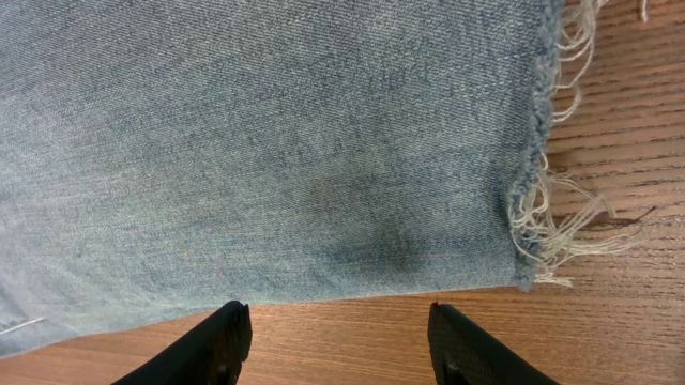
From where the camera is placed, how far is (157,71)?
0.102m

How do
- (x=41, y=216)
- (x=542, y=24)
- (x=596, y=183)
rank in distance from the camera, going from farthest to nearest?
(x=41, y=216), (x=596, y=183), (x=542, y=24)

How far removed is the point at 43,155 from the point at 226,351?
0.374 ft

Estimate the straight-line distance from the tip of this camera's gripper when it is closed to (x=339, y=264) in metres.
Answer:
0.029

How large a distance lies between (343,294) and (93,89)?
110 mm

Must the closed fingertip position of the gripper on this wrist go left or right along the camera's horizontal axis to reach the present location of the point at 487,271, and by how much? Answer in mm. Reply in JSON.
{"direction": "right", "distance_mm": 48}

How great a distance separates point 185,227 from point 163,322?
0.092 meters

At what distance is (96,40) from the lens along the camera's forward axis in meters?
0.103

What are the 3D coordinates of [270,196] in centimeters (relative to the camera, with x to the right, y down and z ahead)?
(-2.3, 0.2, 11.4)

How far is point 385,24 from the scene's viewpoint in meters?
0.082

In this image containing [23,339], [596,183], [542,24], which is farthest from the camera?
[23,339]

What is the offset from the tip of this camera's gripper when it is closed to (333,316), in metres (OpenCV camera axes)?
(-0.002, 0.019, 0.055)

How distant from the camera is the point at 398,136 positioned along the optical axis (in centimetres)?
9.4

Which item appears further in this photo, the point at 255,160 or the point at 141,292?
the point at 141,292

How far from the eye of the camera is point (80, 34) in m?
0.104

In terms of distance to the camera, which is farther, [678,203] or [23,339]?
[23,339]

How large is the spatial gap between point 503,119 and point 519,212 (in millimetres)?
28

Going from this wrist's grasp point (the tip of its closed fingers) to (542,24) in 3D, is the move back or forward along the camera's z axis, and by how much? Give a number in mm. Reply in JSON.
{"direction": "back", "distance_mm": 20}

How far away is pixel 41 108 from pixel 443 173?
138 millimetres

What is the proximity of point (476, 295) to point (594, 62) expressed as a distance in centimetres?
8.1

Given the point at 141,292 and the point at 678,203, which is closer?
the point at 678,203

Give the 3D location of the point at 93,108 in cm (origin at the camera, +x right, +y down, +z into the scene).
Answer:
(-8.2, -2.8, 11.5)

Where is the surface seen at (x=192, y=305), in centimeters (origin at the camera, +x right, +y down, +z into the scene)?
(-6.7, 5.2, 15.8)

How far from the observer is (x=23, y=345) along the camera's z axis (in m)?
0.251

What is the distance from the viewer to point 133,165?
4.82 inches

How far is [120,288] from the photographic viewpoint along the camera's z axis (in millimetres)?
159

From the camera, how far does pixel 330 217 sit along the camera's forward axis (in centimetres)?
11.3
